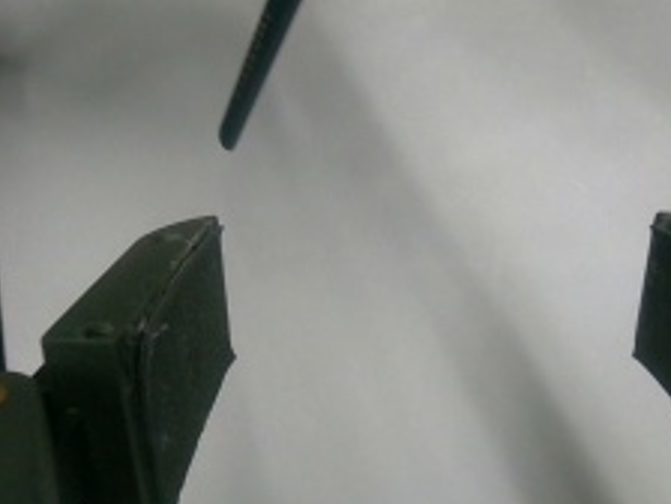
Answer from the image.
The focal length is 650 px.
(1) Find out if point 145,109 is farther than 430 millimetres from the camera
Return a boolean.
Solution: false
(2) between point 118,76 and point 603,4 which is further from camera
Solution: From the camera's viewpoint, the farther of point 118,76 and point 603,4 is point 118,76.
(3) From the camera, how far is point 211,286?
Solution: The estimated depth of point 211,286 from the camera is 97 millimetres.
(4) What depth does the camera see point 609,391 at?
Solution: Looking through the camera, point 609,391 is about 146 millimetres away.
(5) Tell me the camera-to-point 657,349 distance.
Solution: Point 657,349 is at a depth of 96 millimetres.
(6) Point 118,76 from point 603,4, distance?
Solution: The estimated distance from point 603,4 to point 118,76 is 185 millimetres.
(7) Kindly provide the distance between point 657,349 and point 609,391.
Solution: Straight-line distance, point 657,349 to point 609,391: 55 millimetres.
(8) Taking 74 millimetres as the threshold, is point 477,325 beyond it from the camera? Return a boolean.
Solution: true
